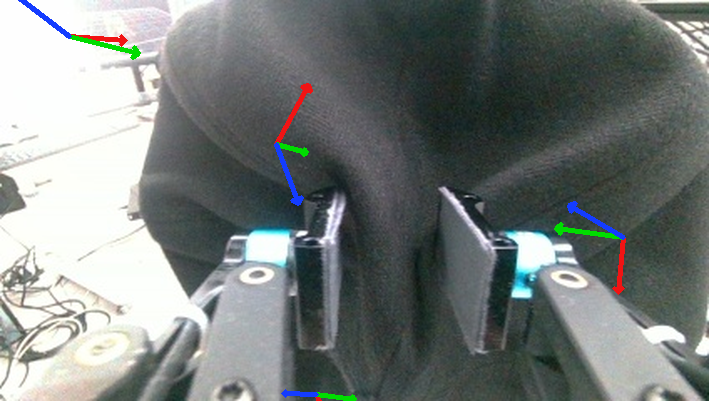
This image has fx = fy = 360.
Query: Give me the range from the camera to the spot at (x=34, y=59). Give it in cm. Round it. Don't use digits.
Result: one hundred nineteen centimetres
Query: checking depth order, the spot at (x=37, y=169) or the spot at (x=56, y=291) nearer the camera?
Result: the spot at (x=37, y=169)
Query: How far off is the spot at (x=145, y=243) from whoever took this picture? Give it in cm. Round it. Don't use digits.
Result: one hundred seventy-seven centimetres
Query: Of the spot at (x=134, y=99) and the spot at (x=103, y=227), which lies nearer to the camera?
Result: the spot at (x=134, y=99)
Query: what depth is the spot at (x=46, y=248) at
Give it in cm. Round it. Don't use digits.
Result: one hundred sixty-six centimetres
